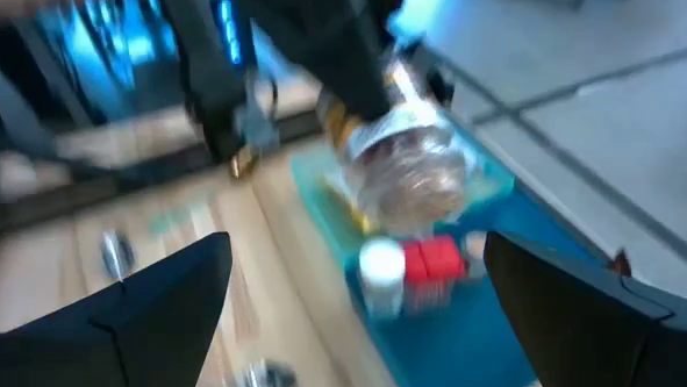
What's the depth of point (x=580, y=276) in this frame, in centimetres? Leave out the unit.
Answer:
8.1
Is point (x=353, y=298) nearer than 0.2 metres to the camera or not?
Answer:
no
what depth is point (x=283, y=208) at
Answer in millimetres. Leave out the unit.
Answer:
555
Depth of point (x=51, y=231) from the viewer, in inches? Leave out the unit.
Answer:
20.7
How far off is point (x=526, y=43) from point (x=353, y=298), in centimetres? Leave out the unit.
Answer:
269.0
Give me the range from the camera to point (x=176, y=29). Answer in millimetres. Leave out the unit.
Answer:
461
